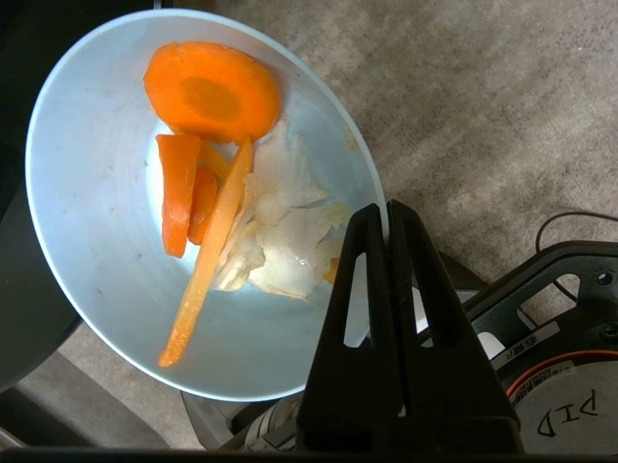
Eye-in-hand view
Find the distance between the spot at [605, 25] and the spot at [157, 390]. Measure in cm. About 113.4 centimetres
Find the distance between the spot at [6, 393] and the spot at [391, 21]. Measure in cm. About 121.9 centimetres
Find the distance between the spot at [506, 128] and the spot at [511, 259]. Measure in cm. About 23.5 centimetres
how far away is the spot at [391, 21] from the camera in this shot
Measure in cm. About 61.6 centimetres
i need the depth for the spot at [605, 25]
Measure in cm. About 55.8 centimetres
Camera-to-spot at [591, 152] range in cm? About 62.4 centimetres
